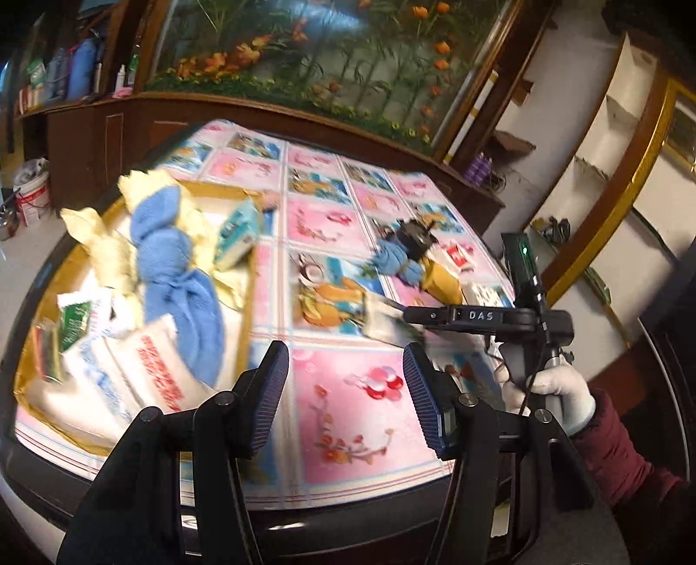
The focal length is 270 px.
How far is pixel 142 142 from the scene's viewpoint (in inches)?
38.53

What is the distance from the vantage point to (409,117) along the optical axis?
134.2 centimetres

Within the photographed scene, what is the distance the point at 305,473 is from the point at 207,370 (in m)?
0.107

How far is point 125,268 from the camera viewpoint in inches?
6.91

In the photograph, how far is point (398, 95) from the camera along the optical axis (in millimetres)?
1234

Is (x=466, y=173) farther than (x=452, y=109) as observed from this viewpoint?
Yes

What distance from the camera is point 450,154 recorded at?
62.99 inches

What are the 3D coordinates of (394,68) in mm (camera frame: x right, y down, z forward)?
(274, -1187, 1107)

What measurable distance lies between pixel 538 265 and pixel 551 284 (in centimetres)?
17.6

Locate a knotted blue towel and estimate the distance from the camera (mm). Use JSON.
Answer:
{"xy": [174, 278], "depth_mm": 195}

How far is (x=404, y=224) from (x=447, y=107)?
4.761 ft

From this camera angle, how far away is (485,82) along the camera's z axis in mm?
1111

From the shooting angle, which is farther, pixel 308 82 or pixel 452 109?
pixel 452 109

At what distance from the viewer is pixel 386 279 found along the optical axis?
1.234ft

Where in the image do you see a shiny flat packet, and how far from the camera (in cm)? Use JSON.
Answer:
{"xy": [383, 322], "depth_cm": 31.0}

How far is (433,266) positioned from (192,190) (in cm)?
35.5

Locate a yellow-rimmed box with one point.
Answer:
[250, 278]

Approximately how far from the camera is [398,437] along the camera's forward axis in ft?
0.696

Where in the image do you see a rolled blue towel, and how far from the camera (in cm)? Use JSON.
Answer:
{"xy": [398, 259], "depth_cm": 37.3}

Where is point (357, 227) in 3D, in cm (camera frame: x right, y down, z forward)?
(2.1, -9.7, 44.9)

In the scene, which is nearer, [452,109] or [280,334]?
[280,334]

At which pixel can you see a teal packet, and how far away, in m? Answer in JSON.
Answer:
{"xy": [237, 233], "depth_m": 0.234}

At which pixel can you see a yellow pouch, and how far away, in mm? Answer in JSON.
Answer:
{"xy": [442, 278], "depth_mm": 386}
